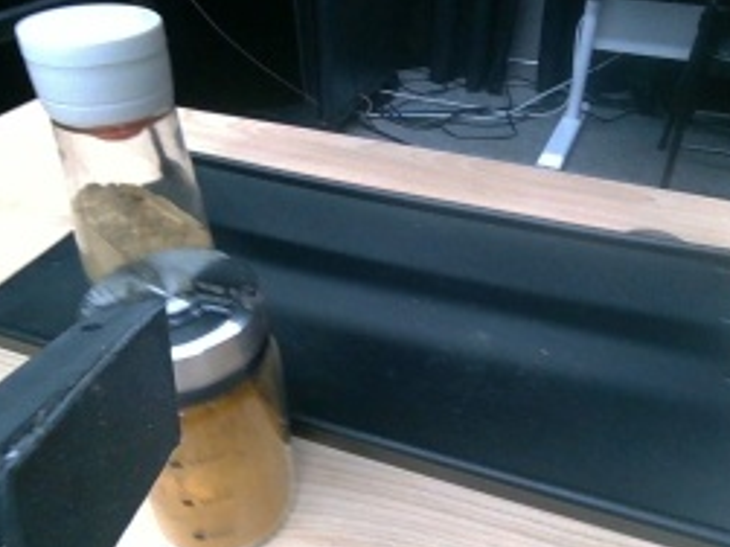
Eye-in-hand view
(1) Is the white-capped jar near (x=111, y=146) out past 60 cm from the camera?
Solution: no
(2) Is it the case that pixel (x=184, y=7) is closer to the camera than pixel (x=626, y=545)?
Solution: no
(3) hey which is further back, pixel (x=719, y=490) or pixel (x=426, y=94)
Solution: pixel (x=426, y=94)
